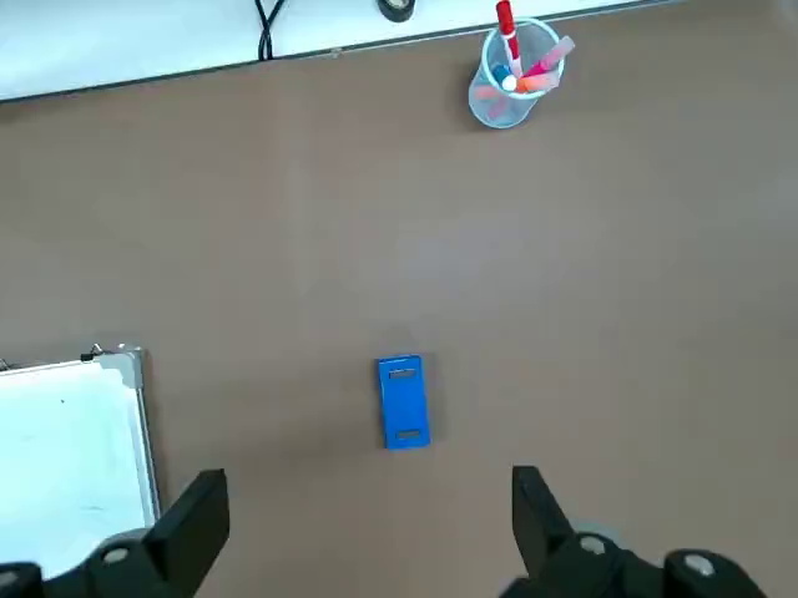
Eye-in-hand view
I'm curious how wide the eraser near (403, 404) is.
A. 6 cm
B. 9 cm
A.
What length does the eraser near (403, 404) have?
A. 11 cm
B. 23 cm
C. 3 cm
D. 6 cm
A.
